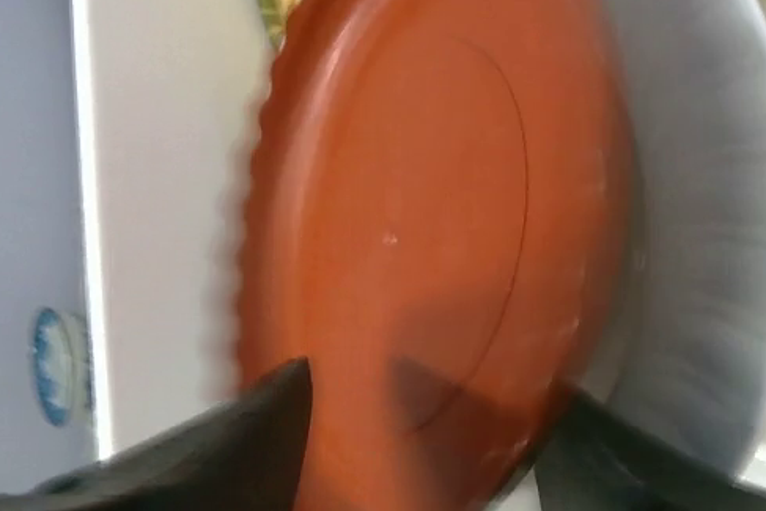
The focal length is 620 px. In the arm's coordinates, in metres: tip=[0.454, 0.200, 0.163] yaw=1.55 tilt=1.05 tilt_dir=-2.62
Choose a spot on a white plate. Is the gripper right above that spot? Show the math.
White plate: pixel (707, 88)
Spot straight below the gripper: (452, 367)
Error right in the image ≈ 0.065 m
Error up in the image ≈ 0.056 m
Image right, in the arm's axes = (cos(yaw), sin(yaw)) = (cos(1.55), sin(1.55)) = (0.021, 1.000)
Image up, in the arm's axes = (-sin(yaw), cos(yaw)) = (-1.000, 0.021)
Move = error right × image right + error up × image up = 0.065 × (0.021, 1.000) + 0.056 × (-1.000, 0.021) = (-0.055, 0.066) m
Goal = tip + move = (0.454, 0.200) + (-0.055, 0.066) = (0.399, 0.266) m
Distance to move = √((-0.055)² + 0.066²) = 0.086 m
Lined up (within 0.02 m)? 0.086 ≥ 0.02, so no
